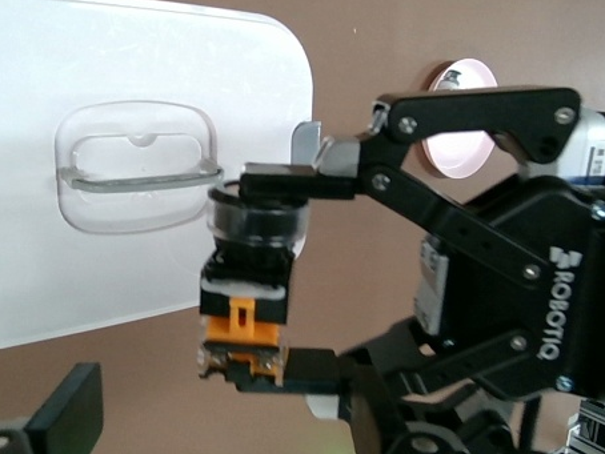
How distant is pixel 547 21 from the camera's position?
0.927 metres

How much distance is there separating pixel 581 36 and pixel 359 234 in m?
0.642

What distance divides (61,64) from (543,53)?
34.37 inches

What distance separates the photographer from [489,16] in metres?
0.828

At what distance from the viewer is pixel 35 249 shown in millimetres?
336

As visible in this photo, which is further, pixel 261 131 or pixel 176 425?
pixel 176 425

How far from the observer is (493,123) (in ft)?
0.517

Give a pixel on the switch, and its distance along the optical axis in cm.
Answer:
(248, 280), 16.0 cm

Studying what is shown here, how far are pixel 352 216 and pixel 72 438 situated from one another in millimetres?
617

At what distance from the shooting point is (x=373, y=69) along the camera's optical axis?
69.8 centimetres

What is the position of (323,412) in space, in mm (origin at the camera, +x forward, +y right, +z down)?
(190, 7, 67)

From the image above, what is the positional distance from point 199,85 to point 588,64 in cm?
94.1

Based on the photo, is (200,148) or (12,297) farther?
(200,148)

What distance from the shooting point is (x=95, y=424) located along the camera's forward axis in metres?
0.148

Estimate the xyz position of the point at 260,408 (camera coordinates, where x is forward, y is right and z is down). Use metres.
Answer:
(0.699, -0.057, 0.242)

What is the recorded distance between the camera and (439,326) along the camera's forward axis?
0.179 m

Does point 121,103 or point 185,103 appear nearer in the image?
point 121,103

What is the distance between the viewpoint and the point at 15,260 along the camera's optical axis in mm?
330
